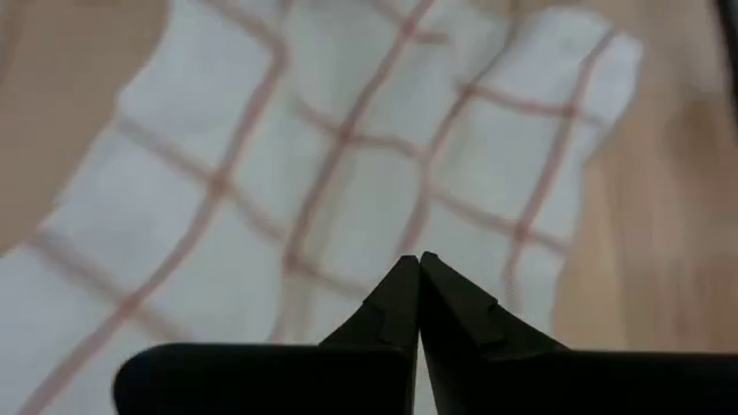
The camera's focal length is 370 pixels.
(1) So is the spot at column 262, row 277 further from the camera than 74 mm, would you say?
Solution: Yes.
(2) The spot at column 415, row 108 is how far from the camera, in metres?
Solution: 0.211 m, roughly.
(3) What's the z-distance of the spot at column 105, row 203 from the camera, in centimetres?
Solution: Around 17.8 cm.
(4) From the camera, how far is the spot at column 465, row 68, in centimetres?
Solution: Roughly 22.2 cm.
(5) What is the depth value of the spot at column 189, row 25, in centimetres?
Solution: 20.8 cm from the camera.
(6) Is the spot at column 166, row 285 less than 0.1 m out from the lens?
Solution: No.
